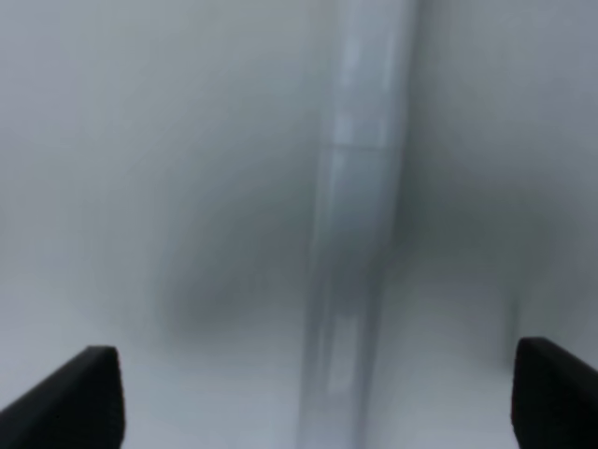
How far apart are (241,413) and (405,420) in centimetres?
4.4

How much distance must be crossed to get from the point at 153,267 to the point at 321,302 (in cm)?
4.4

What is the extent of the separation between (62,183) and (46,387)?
0.195 feet

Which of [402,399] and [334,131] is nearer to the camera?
[334,131]

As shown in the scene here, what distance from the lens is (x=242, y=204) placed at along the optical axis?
0.447 feet

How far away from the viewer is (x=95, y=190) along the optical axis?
139 mm

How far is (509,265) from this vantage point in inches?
5.32

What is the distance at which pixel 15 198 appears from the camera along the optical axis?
0.141 meters

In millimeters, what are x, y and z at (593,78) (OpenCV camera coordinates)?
(63, -32, 120)

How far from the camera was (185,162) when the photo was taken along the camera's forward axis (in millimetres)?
134

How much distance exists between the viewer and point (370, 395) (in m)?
0.150

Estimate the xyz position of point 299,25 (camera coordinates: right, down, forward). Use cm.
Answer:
(0.1, -4.4, 12.2)

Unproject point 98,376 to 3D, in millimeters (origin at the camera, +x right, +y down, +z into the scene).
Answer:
(-37, 28, 106)

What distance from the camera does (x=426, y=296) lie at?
140 millimetres

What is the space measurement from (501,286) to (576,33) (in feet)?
0.192

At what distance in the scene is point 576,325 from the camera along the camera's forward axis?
138 millimetres

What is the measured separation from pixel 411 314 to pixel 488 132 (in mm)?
48

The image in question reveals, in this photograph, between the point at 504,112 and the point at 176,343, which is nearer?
the point at 504,112

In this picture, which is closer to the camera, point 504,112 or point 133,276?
point 504,112

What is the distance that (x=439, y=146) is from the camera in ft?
0.420
